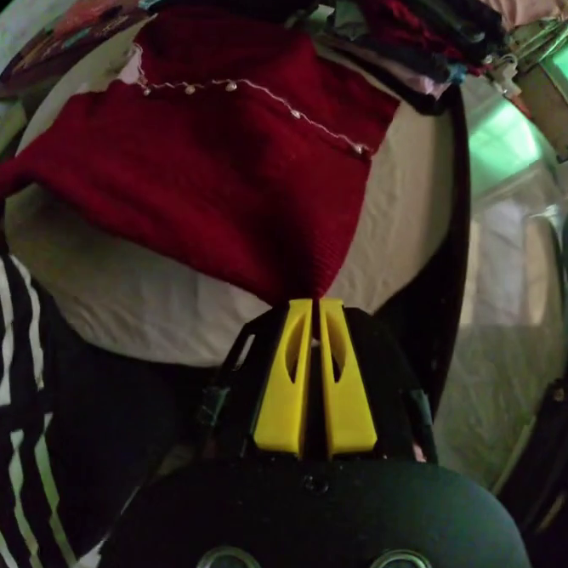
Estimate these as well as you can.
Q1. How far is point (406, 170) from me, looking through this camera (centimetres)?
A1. 43.3 cm or so.

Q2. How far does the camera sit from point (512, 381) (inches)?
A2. Point (512, 381) sits about 12.2 in away.

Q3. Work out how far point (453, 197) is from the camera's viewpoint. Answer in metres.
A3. Roughly 0.428 m.

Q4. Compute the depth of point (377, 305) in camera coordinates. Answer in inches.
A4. 15.1 in.

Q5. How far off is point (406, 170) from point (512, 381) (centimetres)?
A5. About 49.5 cm, straight-line.

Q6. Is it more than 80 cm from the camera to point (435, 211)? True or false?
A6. false

